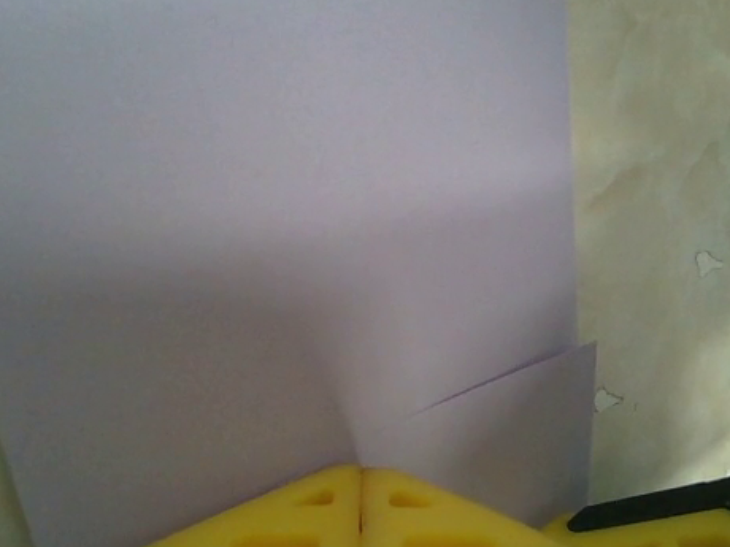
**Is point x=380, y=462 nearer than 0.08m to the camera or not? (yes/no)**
No

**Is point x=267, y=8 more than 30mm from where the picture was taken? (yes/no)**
Yes

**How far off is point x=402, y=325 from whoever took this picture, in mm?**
Around 98mm

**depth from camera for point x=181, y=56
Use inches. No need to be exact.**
Around 3in

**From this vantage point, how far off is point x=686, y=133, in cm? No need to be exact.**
Around 15cm

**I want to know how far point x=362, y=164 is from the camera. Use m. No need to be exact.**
Around 0.09m

